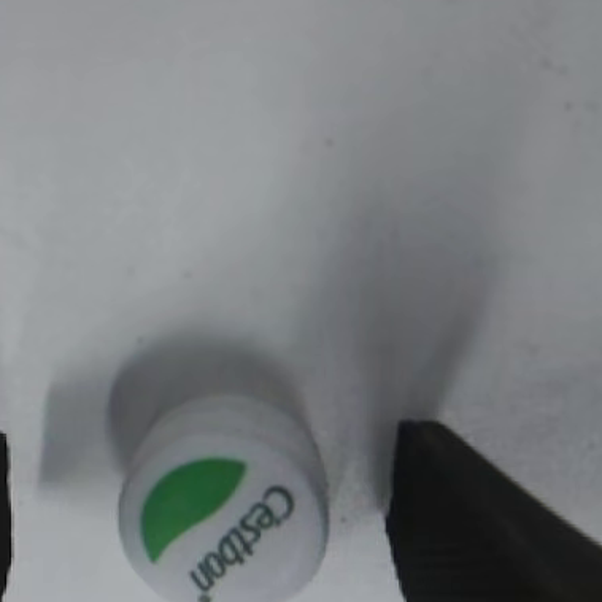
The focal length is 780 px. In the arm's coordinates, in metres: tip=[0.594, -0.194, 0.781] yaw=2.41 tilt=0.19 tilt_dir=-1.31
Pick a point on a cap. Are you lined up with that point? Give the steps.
Cap: pixel (223, 528)
Spot straight below the gripper: (205, 489)
Error right in the image ≈ 0.004 m
Error up in the image ≈ 0.001 m
Image right, in the arm's axes = (cos(yaw), sin(yaw)) = (cos(2.41), sin(2.41)) = (-0.744, 0.668)
Image up, in the arm's axes = (-sin(yaw), cos(yaw)) = (-0.668, -0.744)
Move = error right · image right + error up · image up = 0.004 · (-0.744, 0.668) + 0.001 · (-0.668, -0.744) = (-0.004, 0.002) m
Goal = tip + move = (0.594, -0.194) + (-0.004, 0.002) = (0.590, -0.192) m
Length of the move = √((-0.004)² + 0.002²) = 0.004 m
Lined up (within 0.02 m)? 0.004 < 0.02, so yes
